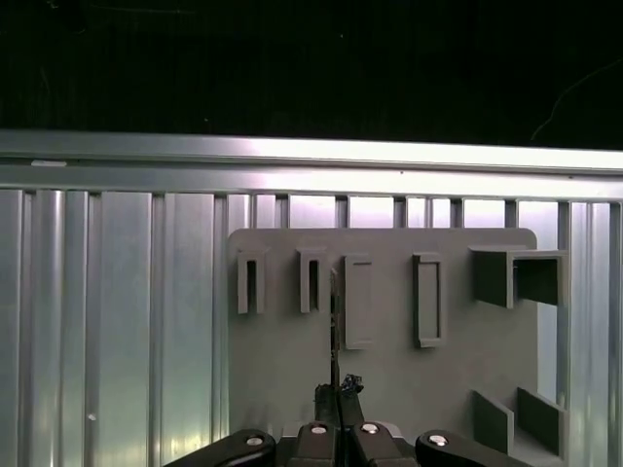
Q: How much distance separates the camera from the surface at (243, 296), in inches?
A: Around 8.9 inches
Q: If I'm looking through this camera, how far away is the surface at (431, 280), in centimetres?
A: Around 24.5 centimetres
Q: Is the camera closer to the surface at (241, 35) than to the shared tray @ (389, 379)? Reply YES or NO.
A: NO
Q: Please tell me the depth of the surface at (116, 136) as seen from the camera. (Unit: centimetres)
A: Around 24.2 centimetres
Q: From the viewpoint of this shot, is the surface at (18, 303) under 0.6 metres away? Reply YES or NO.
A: YES
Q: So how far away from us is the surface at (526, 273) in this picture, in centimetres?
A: Around 24.8 centimetres
